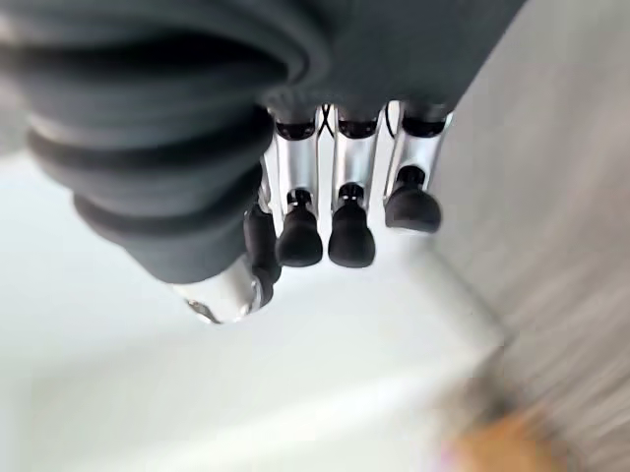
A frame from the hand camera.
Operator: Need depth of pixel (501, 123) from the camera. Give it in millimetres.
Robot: ~805 millimetres
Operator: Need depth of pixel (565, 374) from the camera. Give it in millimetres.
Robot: ~918 millimetres
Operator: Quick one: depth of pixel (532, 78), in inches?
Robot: ~27.5 inches
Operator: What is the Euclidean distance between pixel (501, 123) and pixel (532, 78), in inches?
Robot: ~4.8 inches
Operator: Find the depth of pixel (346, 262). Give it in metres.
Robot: ~0.163 metres
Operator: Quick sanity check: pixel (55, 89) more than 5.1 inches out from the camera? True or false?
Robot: false
